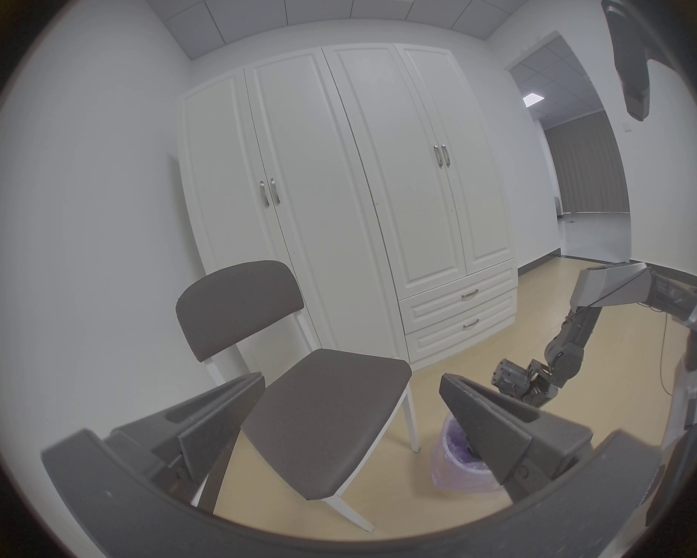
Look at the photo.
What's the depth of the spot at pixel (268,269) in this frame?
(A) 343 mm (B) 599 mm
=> B
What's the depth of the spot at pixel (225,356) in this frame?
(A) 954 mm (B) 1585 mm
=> A
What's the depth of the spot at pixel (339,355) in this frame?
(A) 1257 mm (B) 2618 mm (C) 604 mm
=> C
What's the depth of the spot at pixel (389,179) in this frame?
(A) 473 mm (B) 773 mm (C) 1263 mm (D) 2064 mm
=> B
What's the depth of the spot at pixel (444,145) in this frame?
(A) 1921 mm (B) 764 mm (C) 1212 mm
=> B
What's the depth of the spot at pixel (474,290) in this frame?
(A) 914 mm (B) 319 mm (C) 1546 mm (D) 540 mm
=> A
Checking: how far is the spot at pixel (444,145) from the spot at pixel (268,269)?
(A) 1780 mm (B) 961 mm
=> B
